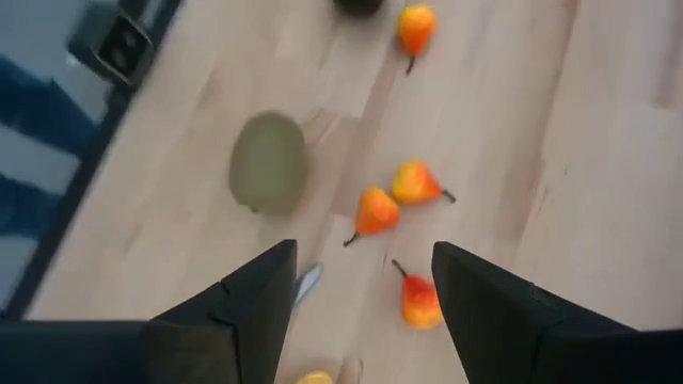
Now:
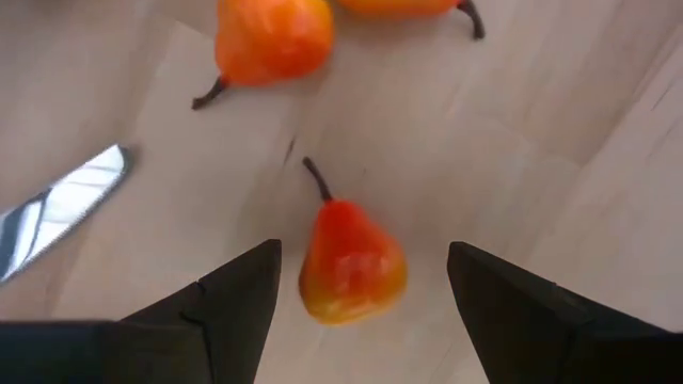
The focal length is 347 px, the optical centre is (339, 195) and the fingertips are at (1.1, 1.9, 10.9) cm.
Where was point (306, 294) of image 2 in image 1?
[403, 313]
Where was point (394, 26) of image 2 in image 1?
[419, 204]
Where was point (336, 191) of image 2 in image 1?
[407, 272]
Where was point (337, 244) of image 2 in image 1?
[413, 291]
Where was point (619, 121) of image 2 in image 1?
[526, 222]
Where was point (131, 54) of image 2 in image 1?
[319, 228]
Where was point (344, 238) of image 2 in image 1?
[415, 288]
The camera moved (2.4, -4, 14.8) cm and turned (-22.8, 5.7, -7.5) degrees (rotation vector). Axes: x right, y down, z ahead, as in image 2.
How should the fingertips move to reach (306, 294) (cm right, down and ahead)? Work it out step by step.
In image 1: (403, 313)
Lens distortion: small
Without the rotation = (403, 313) rotated by (22.8, -5.7, 7.5) degrees = (359, 175)
Disparity in y = 175 - 294 = -119 px
Pixels from centre = 175 - 195 = -20 px
Depth = (focal length * move down - pixels from centre * move ahead) / disparity = (347 * (-4) - (-20) * 14.8) / (-119) = (-1388 - (-296)) / (-119) = -1092 / (-119) = 9.2 cm
Right of the camera = (x - centre x) * depth / focal length = (306 - 339) * 9.2 / 347 = -0.9 cm
Down from the camera = (y - centre y) * depth / focal length = (294 - 195) * 9.2 / 347 = 2.6 cm
Offset = (right, down, depth) - fingertips = (-0.9, 2.6, 9.2) - (1.1, 1.9, 10.9) = (-2.0, 0.7, -1.7) cm
Is that point where the fingertips would close? yes
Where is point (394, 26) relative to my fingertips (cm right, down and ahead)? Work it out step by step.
In image 1: (419, 204)
Lens distortion: small
Without the rotation = (419, 204) rotated by (22.8, -5.7, 7.5) degrees = (395, 70)
Disparity in y = 70 - 26 = 44 px
Pixels from centre = 70 - 195 = -125 px
Depth = (focal length * move down - pixels from centre * move ahead) / disparity = (347 * (-4) - (-125) * 14.8) / 44 = (-1388 - (-1850)) / 44 = 462 / 44 = 10.5 cm
Right of the camera = (x - centre x) * depth / focal length = (394 - 339) * 10.5 / 347 = 1.7 cm
Down from the camera = (y - centre y) * depth / focal length = (26 - 195) * 10.5 / 347 = -5.1 cm
Offset = (right, down, depth) - fingertips = (1.7, -5.1, 10.5) - (1.1, 1.9, 10.9) = (0.6, -7.0, -0.4) cm
Is that point where the fingertips would close? no
